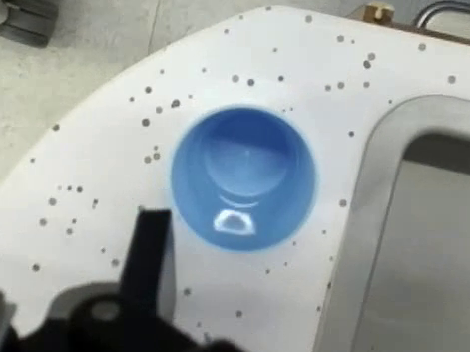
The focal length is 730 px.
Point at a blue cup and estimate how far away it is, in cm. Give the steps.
Position in the image: (244, 172)
Edges: (171, 178), (316, 178)
Size in the image = 316 - 171 = 145 px
Real size ≈ 6.1 cm
Depth = focal length · real size / size in the image = 730 · 6.1 / 145 = 30.7 cm
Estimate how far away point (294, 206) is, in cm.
30.9
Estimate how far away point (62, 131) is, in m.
0.302
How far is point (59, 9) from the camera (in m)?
0.833
